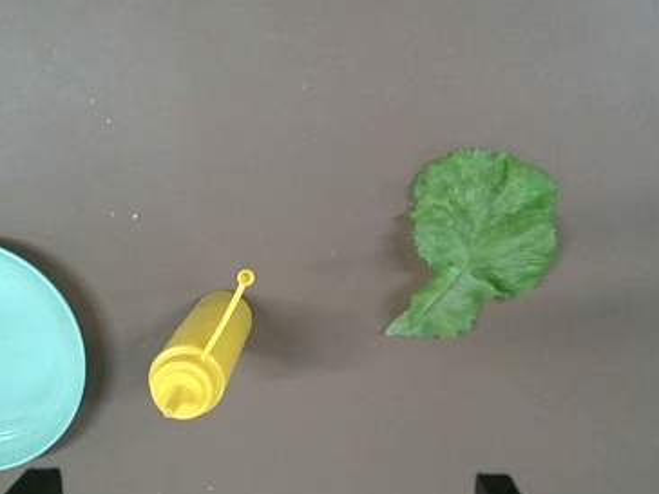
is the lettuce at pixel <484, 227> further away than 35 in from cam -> No
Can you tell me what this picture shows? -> It shows a few food-related items spread out on a plain greyish-brown surface, seen from above.
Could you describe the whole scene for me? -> Three things lie well apart on a plain greyish-brown surface: part of a turquoise dish at the left edge, a yellow bottle with a nozzle, and a green leaf on the right. A few tiny pale specks are scattered over the surface, and the dark tips of a gripper poke in along the bottom edge.
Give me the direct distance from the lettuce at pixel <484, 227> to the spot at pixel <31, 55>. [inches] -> 14.8
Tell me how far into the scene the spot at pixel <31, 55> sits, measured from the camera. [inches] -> 21.0
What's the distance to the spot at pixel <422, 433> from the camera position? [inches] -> 23.1
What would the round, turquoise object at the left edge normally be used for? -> Serving or holding food
